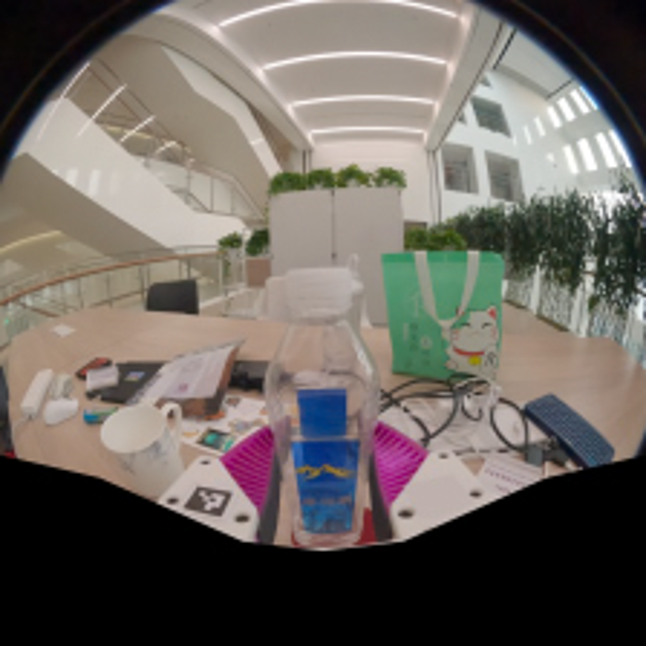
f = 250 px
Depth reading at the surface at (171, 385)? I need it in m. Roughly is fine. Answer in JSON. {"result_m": 0.4}
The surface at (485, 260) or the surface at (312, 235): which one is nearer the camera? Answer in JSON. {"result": "surface at (485, 260)"}
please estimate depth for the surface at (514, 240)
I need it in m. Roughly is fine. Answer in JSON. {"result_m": 2.6}
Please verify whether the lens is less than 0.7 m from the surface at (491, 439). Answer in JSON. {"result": true}
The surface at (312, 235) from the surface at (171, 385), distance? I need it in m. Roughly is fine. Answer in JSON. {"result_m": 2.6}
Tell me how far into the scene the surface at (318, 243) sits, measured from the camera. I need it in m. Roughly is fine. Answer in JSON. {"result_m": 2.8}
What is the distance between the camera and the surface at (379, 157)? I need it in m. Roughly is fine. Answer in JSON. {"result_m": 6.4}
